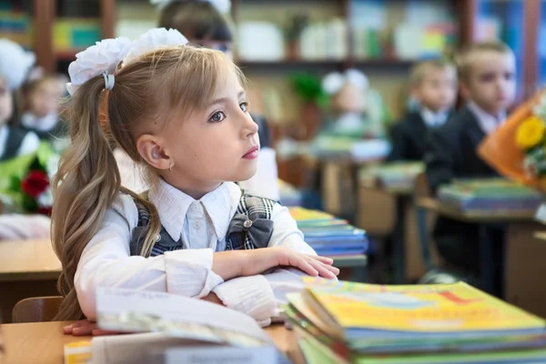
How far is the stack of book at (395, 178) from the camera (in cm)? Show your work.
Opposite edges: (358, 171), (424, 171)
Real size: about 36.4 cm
Size in pixels = 424 - 358 = 66 px
Focal length: about 790 px
Depth = focal length * real size / size in pixels = 790 * 36.4 / 66 = 435.7 cm
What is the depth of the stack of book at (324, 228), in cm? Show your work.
Opposite edges: (291, 214), (368, 243)
Real size: about 18.6 cm
Size in pixels = sqrt((368 - 291)^2 + (243 - 214)^2) = 82 px
Depth = focal length * real size / size in pixels = 790 * 18.6 / 82 = 179.2 cm
